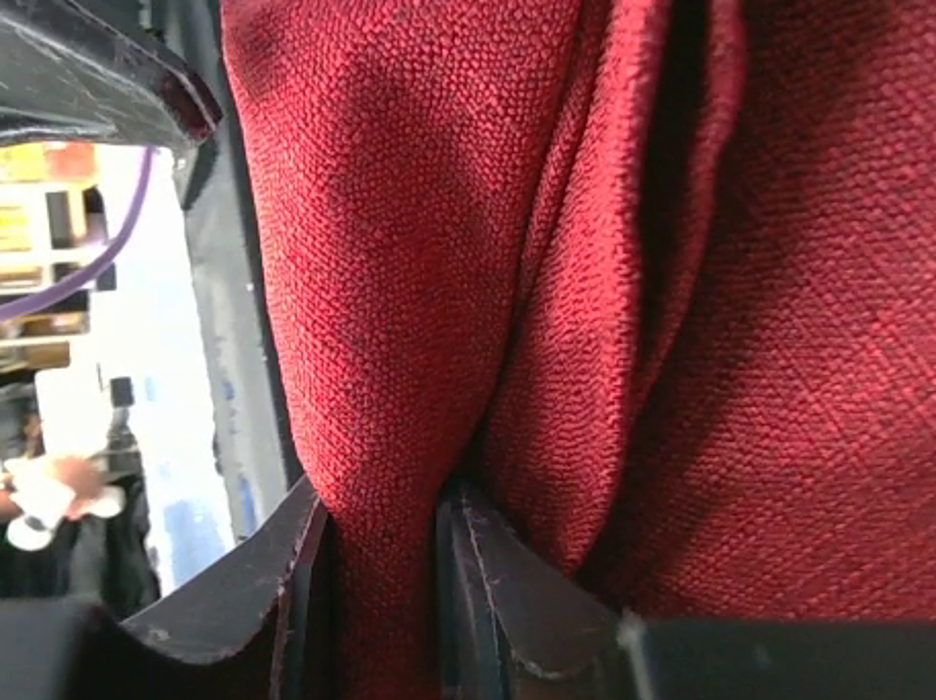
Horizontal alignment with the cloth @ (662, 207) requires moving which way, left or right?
right

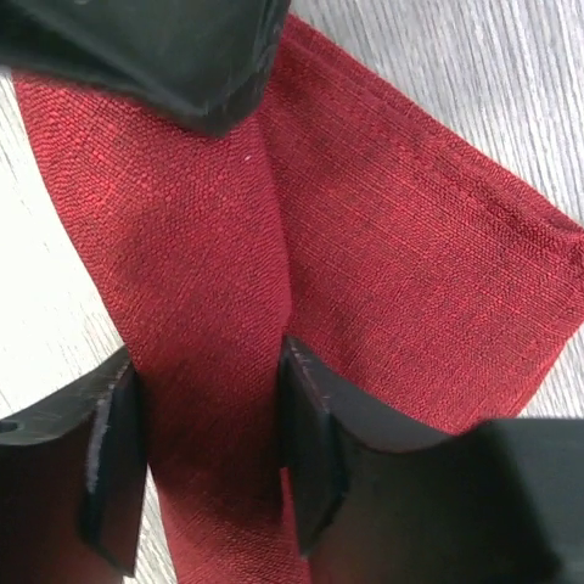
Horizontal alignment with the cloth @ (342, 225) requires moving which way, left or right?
right

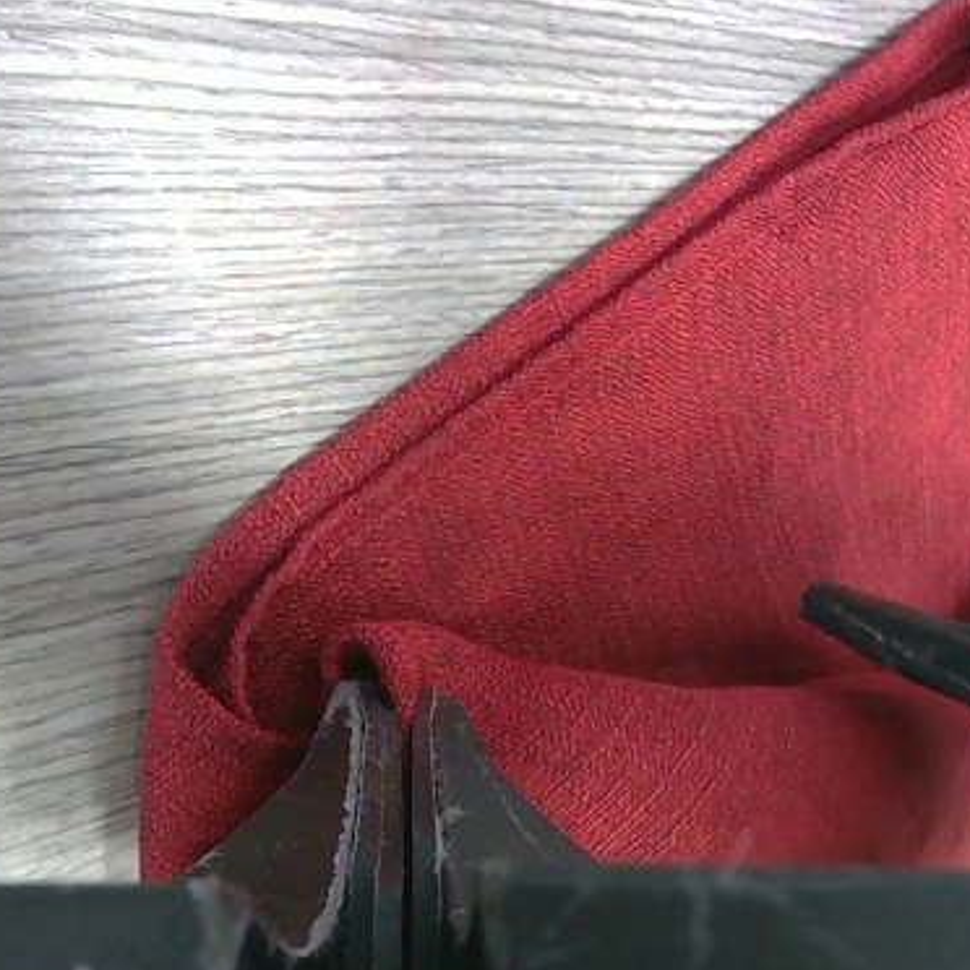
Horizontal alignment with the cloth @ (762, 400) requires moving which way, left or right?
right

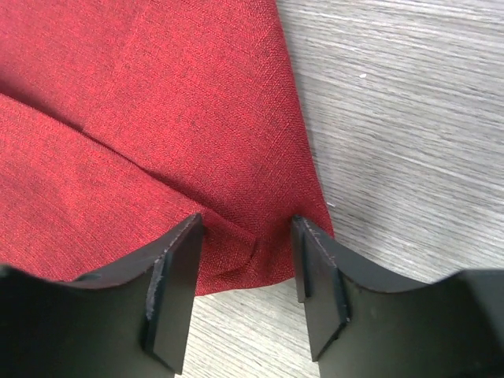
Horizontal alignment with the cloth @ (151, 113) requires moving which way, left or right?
left

